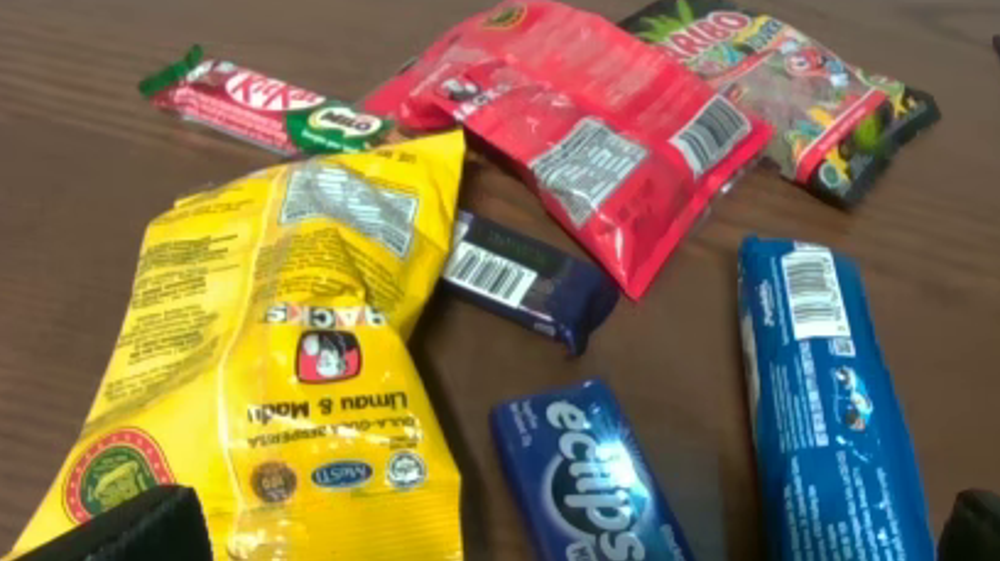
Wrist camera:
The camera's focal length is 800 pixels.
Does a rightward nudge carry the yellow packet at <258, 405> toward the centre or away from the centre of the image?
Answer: Toward the centre
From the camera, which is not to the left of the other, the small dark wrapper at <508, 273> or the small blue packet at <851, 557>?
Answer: The small blue packet
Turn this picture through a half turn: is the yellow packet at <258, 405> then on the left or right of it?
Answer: Right
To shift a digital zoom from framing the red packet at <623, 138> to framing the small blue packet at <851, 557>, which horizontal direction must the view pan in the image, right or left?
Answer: Right
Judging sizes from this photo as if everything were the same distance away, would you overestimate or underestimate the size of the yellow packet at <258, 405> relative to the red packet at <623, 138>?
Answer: Overestimate
